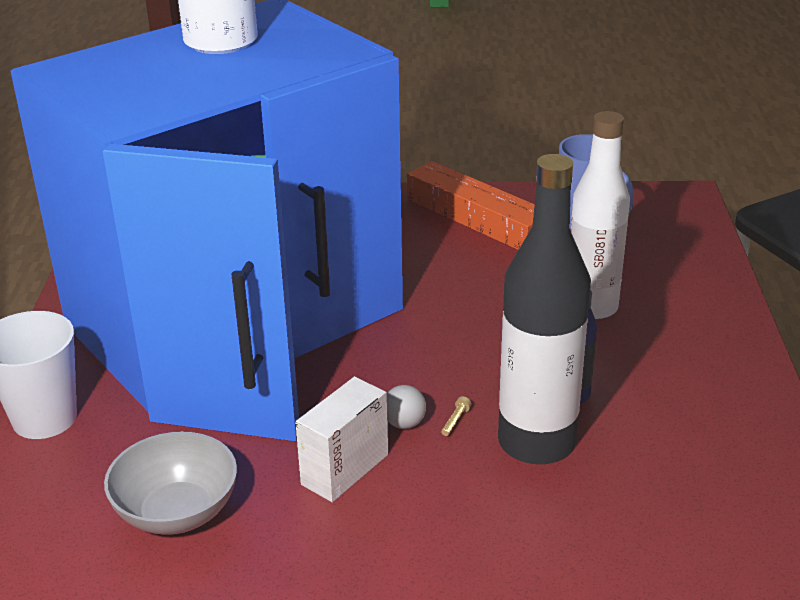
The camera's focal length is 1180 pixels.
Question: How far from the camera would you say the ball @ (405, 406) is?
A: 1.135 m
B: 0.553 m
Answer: A

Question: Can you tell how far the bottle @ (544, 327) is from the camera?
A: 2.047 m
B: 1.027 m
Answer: B

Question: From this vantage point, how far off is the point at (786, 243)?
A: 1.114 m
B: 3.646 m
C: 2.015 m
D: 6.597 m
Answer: C

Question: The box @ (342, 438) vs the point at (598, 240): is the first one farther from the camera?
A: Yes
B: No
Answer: B

